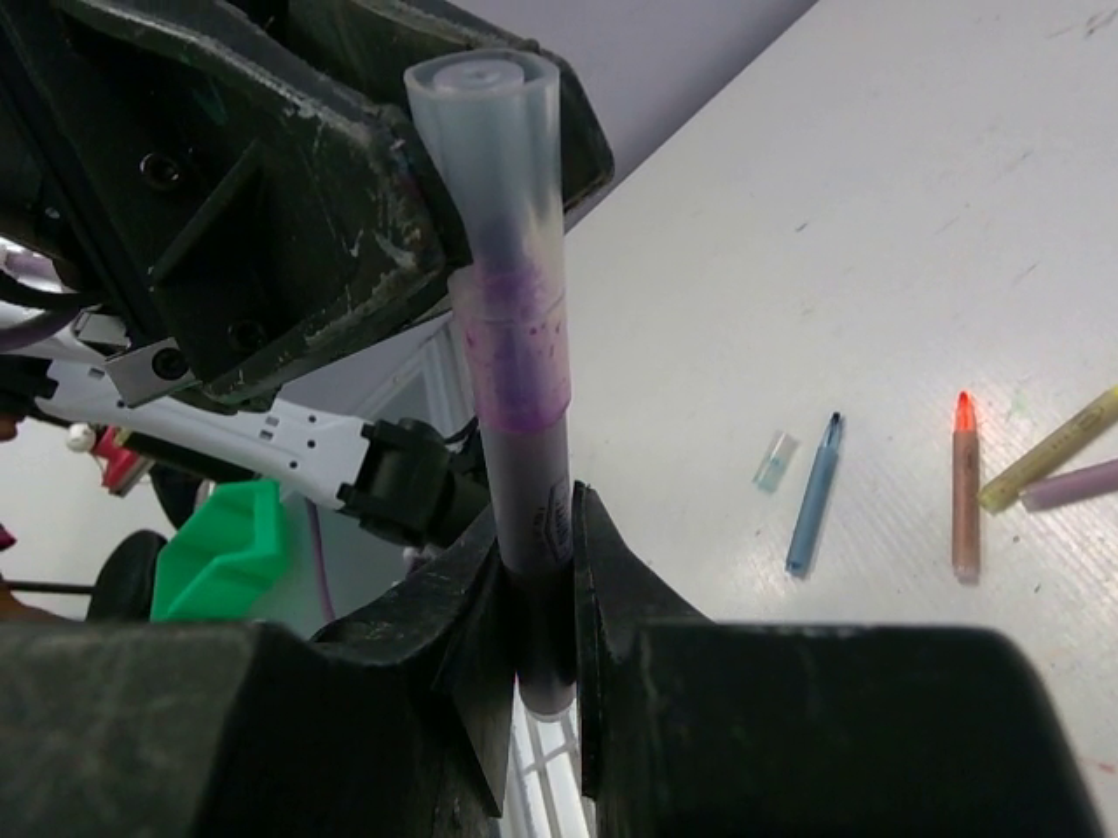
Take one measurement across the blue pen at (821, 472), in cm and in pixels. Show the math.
True span ~ 10.6 cm
Edges: (795, 574), (837, 412)
Span in pixels = sqrt((837 - 795)**2 + (574 - 412)**2) = 167 px
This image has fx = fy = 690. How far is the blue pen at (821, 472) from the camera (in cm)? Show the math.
Depth = focal length * true span / span in pixels = 690 * 10.6 / 167 = 43.8 cm
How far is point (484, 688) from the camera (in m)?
0.088
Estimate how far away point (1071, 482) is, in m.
0.339
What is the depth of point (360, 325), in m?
0.076
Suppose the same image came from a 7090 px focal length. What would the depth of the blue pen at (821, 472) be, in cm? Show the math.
Depth = focal length * true span / span in pixels = 7090 * 10.6 / 167 = 450.0 cm
